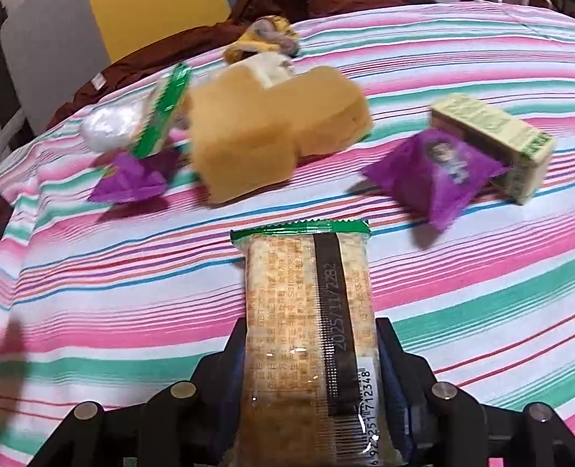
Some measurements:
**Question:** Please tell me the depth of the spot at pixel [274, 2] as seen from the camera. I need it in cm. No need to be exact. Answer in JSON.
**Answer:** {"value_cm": 69}

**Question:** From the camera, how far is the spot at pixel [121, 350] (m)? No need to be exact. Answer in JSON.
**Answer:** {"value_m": 0.15}

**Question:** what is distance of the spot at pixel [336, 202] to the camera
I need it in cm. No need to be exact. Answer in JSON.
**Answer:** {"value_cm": 18}

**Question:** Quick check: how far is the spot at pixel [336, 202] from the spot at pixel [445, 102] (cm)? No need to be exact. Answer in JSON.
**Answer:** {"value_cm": 9}

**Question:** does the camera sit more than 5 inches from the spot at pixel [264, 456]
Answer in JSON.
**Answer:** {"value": false}

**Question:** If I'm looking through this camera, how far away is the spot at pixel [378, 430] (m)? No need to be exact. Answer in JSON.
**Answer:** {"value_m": 0.08}

